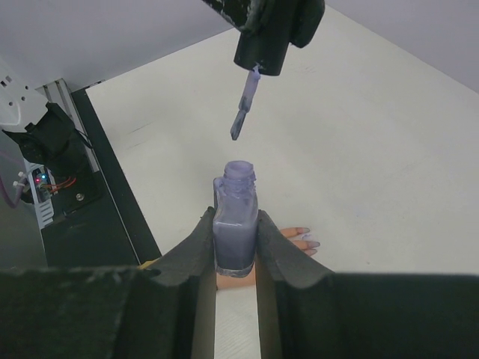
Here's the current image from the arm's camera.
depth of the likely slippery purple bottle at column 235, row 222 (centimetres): 11.8
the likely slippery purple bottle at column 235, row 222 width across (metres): 0.018
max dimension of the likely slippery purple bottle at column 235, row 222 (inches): 2.0
